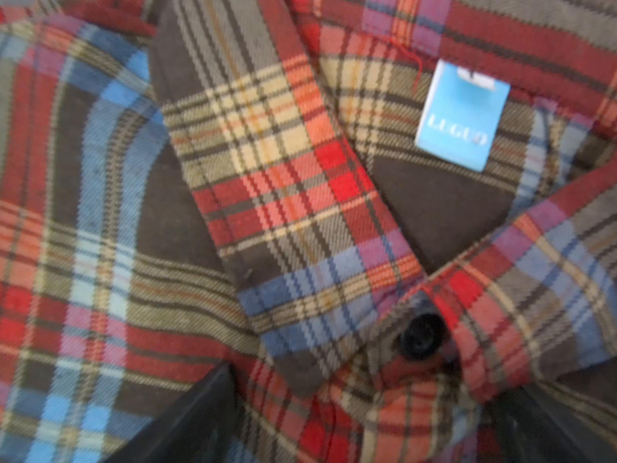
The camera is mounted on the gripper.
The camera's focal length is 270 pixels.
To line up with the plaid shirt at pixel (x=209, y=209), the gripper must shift left.
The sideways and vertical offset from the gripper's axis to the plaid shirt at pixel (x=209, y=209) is 1.6 inches to the left and 2.2 inches up.
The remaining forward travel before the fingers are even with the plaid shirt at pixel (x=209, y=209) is 1 centimeter.
